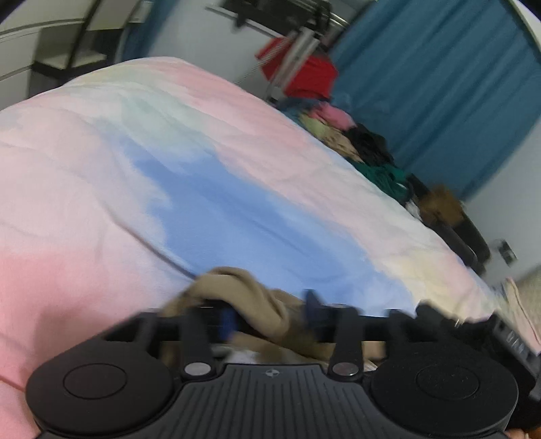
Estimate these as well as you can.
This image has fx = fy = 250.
**Measure the surface at [226, 146] to the red garment at [304, 74], straight line. Measure in centimetres.**
Straight line: 97.9 cm.

**I need to know: is the surface at [78, 379] nearer the camera than the blue curtain at [440, 84] is?**
Yes

**Measure how far the surface at [78, 379] and the blue curtain at [440, 84] are from each other. Measure in centimetres.**
I get 187.6 cm.

**Pick the farther one: the surface at [226, 146] or the red garment at [304, 74].**
The red garment at [304, 74] is the farther one.

